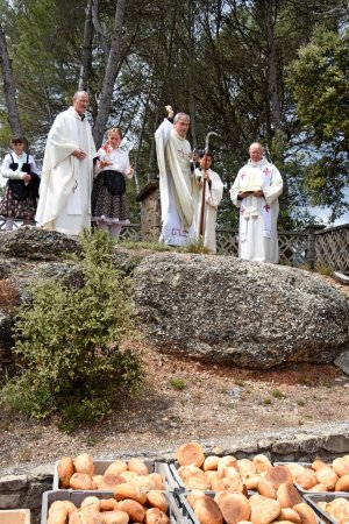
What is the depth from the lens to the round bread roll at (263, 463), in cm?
262.7
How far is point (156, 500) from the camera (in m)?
2.17
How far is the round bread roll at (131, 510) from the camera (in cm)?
208.4
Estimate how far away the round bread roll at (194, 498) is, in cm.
211.3
